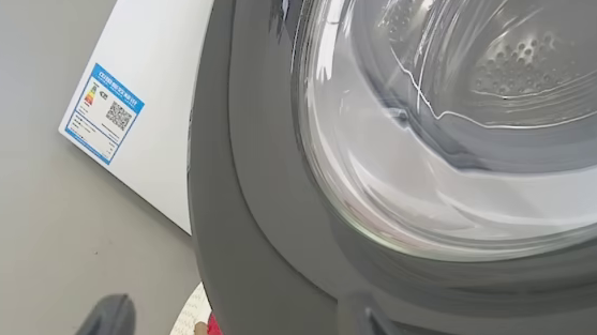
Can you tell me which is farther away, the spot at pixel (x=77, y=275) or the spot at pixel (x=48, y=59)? It would be the spot at pixel (x=48, y=59).
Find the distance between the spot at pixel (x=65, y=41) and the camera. It's roughly 690 mm from the lens.
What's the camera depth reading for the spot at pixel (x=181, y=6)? Roughly 493 mm.
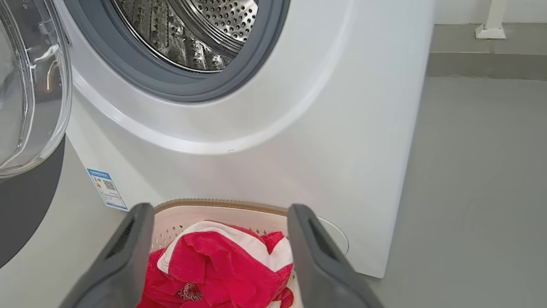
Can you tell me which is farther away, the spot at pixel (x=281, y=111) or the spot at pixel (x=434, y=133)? It would be the spot at pixel (x=434, y=133).
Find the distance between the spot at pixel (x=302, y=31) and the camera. It's roughly 384 mm from the lens.
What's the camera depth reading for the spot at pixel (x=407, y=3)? Roughly 325 mm.
